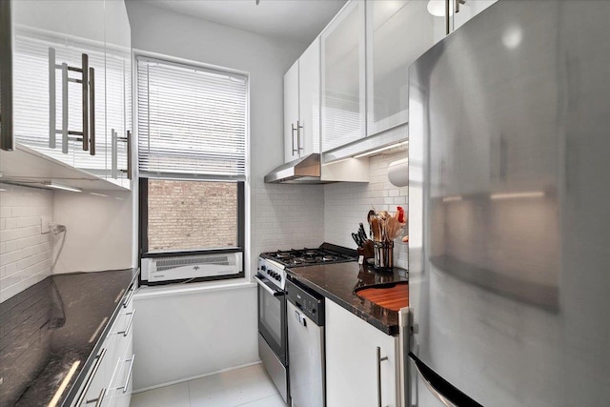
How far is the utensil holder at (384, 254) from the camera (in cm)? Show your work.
Endpoints: (383, 241), (383, 270)
Actual size ≈ 18.9 cm
Size in pixels = 270 - 241 = 29 px
Focal length ≈ 300 px
Distance from the camera = focal length × actual size / size in pixels = 300 × 18.9 / 29 = 195.5 cm
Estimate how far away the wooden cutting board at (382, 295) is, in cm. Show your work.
Endpoints: (355, 293), (408, 286)
Actual size ≈ 25.9 cm
Size in pixels = √((408 - 355)² + (293 - 286)²) = 53 px
Distance from the camera = focal length × actual size / size in pixels = 300 × 25.9 / 53 = 146.6 cm
